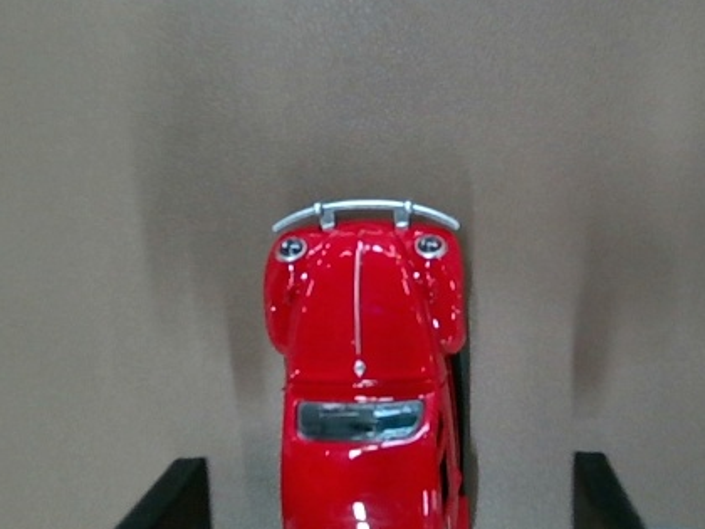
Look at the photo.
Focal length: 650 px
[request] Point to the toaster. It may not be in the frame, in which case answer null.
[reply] null
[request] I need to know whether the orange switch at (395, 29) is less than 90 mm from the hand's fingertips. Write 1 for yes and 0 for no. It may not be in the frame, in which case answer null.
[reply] null
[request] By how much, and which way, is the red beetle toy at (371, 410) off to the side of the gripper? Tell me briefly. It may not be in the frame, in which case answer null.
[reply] Roughly 3 mm to the left.
